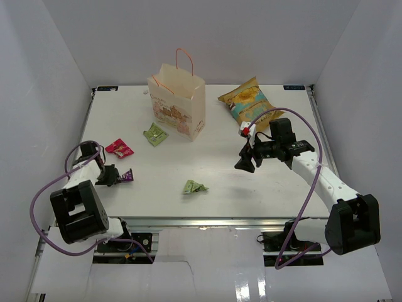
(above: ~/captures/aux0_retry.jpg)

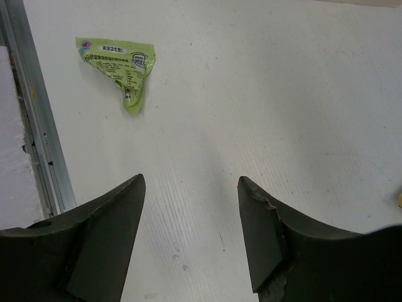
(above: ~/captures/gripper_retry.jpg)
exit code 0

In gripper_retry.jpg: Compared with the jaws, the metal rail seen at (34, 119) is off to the left.
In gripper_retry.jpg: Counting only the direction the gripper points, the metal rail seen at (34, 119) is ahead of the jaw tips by 164 mm.
